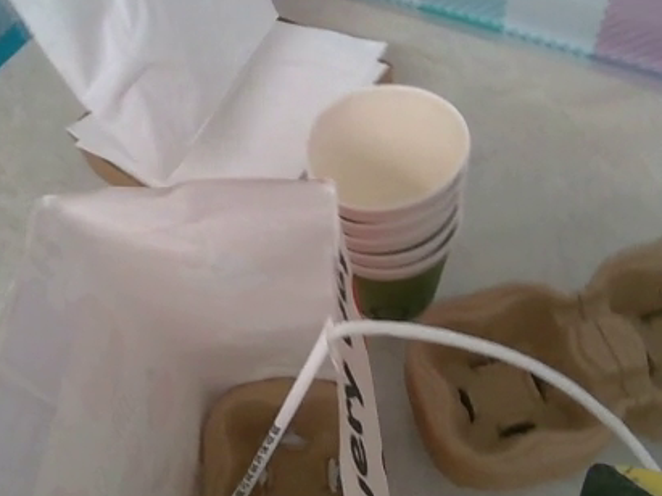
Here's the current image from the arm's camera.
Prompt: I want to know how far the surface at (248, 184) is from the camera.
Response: 23.0 cm

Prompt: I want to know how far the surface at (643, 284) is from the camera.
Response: 39.7 cm

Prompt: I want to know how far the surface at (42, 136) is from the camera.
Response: 62.6 cm

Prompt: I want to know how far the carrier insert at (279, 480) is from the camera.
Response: 41.9 cm

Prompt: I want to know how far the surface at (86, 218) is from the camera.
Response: 23.8 cm

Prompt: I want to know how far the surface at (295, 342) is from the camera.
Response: 34.9 cm

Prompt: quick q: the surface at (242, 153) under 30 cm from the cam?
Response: no

